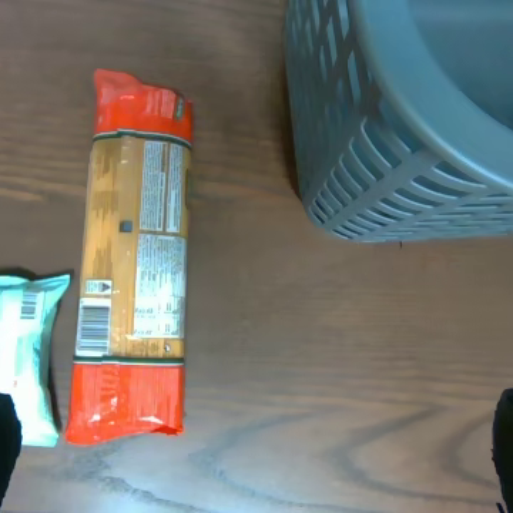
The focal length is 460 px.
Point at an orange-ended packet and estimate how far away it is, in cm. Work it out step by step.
Position in the image: (127, 369)
Endpoints: (124, 436), (151, 86)
Size in the image = sqrt((151 - 124)^2 + (436 - 86)^2) = 351 px
Actual size ≈ 27.7 cm
Distance = focal length * actual size / size in the image = 460 * 27.7 / 351 = 36.3 cm
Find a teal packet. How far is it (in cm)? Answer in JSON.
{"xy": [10, 304], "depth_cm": 34.4}
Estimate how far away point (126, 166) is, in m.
0.37
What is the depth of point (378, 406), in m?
0.39
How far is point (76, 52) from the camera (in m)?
0.42
